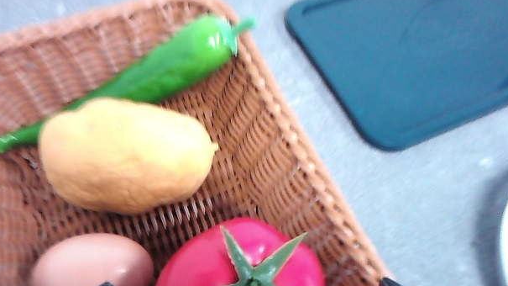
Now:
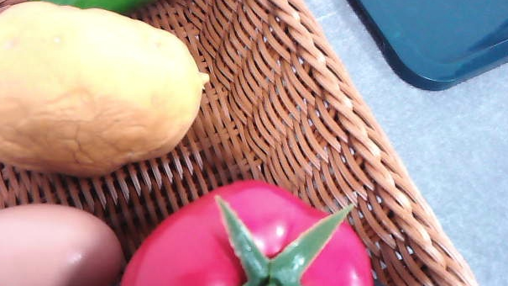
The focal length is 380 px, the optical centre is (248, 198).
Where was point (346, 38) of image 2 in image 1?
[323, 112]
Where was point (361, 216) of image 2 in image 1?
[323, 244]
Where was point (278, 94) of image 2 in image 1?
[267, 158]
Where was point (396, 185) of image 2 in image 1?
[345, 222]
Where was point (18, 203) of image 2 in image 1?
[78, 233]
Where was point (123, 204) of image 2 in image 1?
[153, 235]
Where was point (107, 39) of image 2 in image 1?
[152, 125]
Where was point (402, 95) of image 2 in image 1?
[366, 156]
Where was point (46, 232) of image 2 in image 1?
[106, 252]
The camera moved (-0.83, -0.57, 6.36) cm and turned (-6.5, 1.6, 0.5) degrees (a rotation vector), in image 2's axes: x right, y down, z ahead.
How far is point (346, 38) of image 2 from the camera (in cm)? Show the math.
In image 1: (323, 112)
Lens distortion: small
Corrected for the turn = (323, 112) rotated by (6.5, -1.6, -0.5) degrees = (313, 65)
Parallax in x = 313 - 346 = -33 px
Pixels from centre = 313 - 248 = 65 px
Depth = (focal length * move right - pixels from centre * move ahead) / parallax = (380 * (-0.83) - 65 * 6.36) / (-33) = (-315.4 - 413.4) / (-33) = -728.8 / (-33) = 22.1 cm
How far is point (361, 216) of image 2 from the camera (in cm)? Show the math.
In image 1: (323, 244)
Lens distortion: small
Corrected for the turn = (323, 244) rotated by (6.5, -1.6, -0.5) degrees = (312, 200)
Parallax in x = 312 - 361 = -49 px
Pixels from centre = 312 - 248 = 64 px
Depth = (focal length * move right - pixels from centre * move ahead) / parallax = (380 * (-0.83) - 64 * 6.36) / (-49) = (-315.4 - 407.04) / (-49) = -722.44 / (-49) = 14.7 cm
